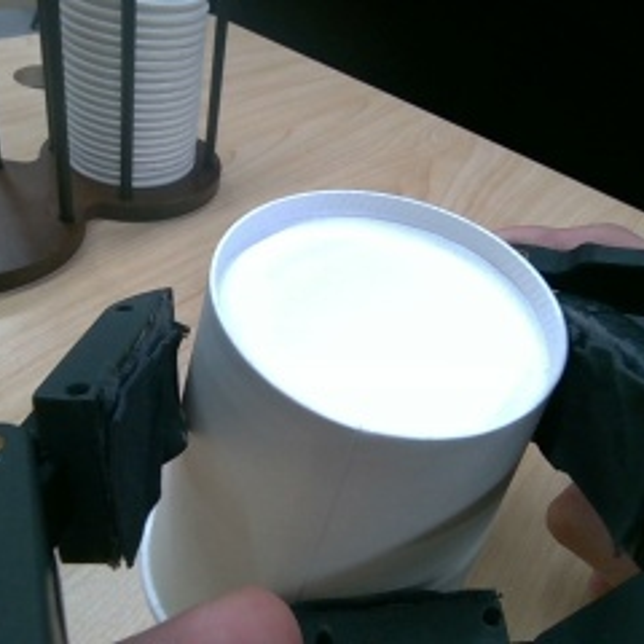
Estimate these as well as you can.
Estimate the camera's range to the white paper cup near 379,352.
Approximately 8.7 centimetres.
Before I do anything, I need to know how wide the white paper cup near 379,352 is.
roughly 5.1 centimetres
